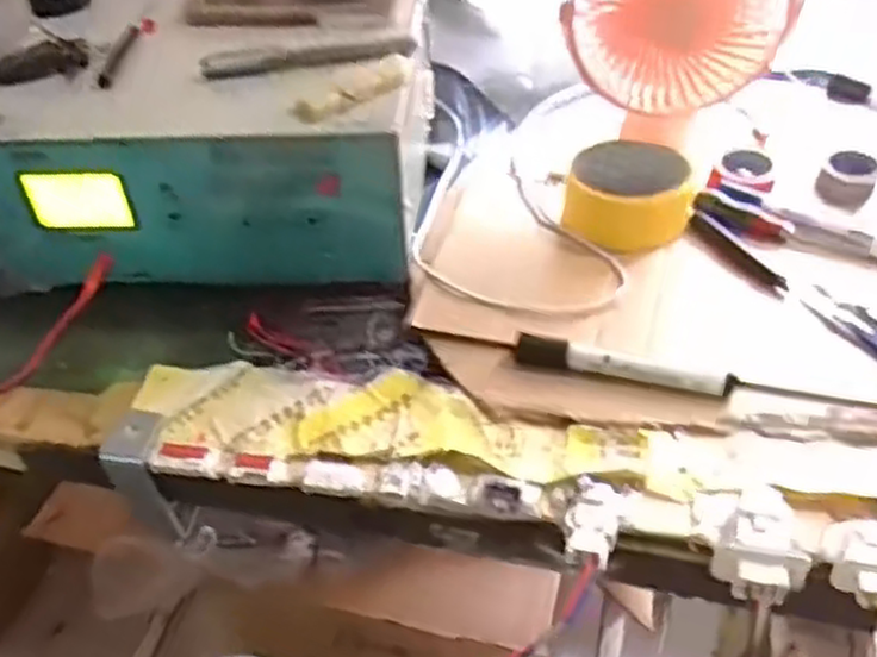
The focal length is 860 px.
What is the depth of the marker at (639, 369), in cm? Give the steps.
Opposite edges: (513, 347), (733, 389)
Actual size parallel to the image plane ≈ 13.6 cm
Size in the image = √((733 - 513)² + (389 - 347)²) = 224 px
Depth = focal length × actual size / size in the image = 860 × 13.6 / 224 = 52.2 cm
